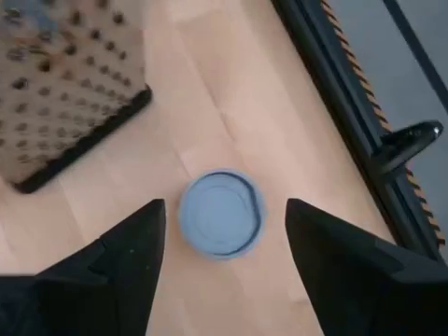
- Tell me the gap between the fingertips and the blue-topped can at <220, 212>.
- The blue-topped can at <220, 212> is located 12.1 cm from the end effector's fingertips.
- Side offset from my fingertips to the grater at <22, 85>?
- In the left-right direction, the grater at <22, 85> is displaced from the claw by 8.9 cm left.
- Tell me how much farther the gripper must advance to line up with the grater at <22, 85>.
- Along where the gripper points, the separation between its tips and the grater at <22, 85> is 4.4 cm.
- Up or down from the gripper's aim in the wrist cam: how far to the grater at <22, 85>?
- The up/down offset of the grater at <22, 85> from the tool axis, in the gripper frame, is 4.3 cm up.
